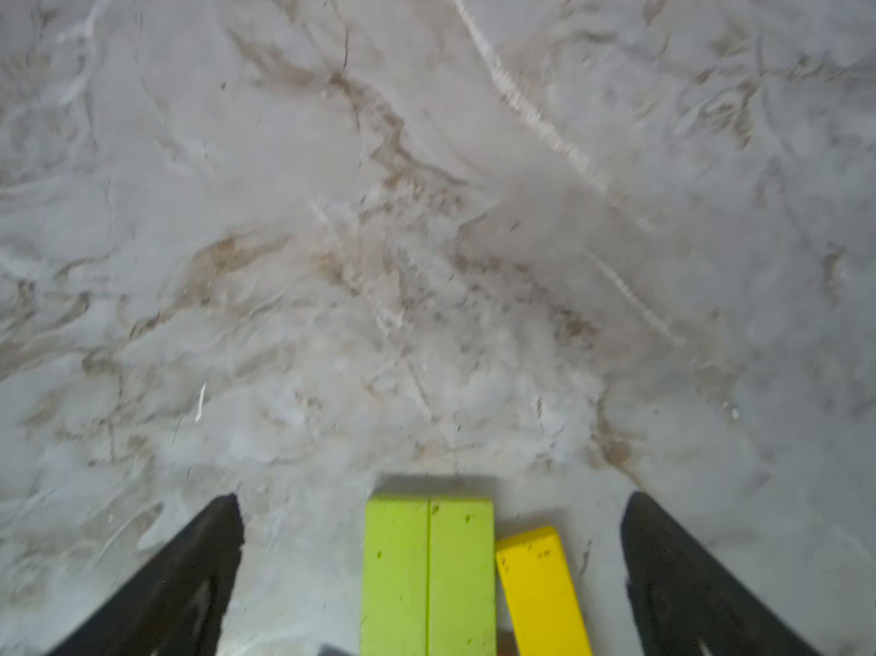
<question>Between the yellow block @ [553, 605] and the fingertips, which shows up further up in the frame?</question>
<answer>the fingertips</answer>
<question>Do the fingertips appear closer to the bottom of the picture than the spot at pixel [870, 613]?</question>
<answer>no</answer>
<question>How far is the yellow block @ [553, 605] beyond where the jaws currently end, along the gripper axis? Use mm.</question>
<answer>49</answer>
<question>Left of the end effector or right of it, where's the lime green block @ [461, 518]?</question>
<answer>right</answer>
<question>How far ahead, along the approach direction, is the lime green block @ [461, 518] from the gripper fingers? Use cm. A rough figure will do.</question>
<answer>7</answer>
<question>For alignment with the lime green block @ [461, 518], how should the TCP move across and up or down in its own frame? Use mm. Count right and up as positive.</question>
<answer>12, -99</answer>
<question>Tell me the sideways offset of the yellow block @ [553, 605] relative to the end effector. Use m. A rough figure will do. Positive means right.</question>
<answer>0.05</answer>
